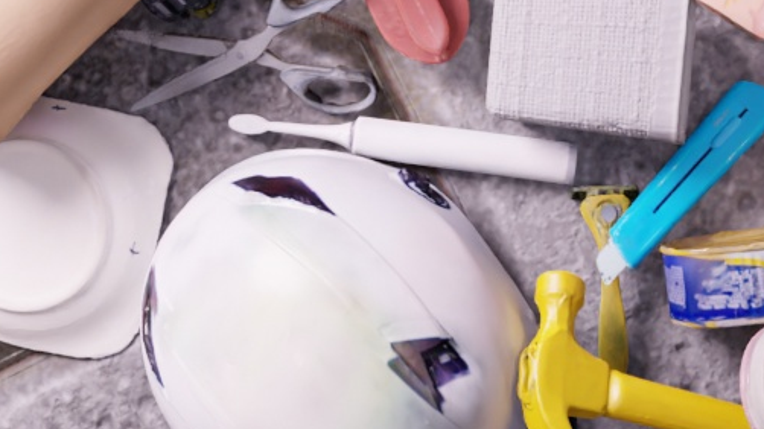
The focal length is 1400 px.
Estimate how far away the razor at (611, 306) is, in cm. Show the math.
Edges: (617, 186), (607, 364)
Real size parallel to the image plane ≈ 11.2 cm
Size in pixels = sqrt((617 - 607)^2 + (364 - 186)^2) = 178 px
Depth = focal length * real size / size in pixels = 1400 * 11.2 / 178 = 88.1 cm
